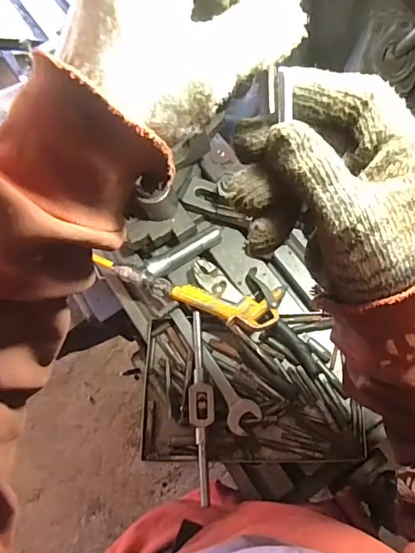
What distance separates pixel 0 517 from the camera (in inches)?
10.91

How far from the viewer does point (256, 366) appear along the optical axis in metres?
0.503

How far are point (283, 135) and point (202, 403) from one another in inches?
12.91

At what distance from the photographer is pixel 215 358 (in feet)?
1.741

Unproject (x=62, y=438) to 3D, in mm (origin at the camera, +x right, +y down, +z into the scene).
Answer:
(-431, 486, 1378)

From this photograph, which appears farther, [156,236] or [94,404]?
[94,404]

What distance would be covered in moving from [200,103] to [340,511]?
40.7 cm

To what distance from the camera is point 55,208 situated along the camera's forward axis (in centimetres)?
20.4

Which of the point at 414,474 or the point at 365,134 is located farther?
the point at 414,474

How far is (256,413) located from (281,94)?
1.114ft

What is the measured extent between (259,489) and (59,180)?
416 mm

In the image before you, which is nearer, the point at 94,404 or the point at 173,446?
the point at 173,446

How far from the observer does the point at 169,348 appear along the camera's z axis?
0.544m

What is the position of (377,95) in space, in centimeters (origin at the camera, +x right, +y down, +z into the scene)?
(9.6, -10.2, 24.2)

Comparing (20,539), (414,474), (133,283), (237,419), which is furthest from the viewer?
(20,539)

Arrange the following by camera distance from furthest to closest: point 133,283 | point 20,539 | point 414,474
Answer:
point 20,539 → point 133,283 → point 414,474

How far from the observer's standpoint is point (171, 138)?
212 millimetres

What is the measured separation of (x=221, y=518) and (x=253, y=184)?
13.93 inches

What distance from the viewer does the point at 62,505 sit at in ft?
4.256

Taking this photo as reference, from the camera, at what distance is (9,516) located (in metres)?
0.282

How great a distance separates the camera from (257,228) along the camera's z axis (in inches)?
10.32

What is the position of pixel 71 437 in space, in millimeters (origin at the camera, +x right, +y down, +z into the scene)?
(-402, 485, 1376)

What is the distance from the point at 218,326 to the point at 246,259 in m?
0.098
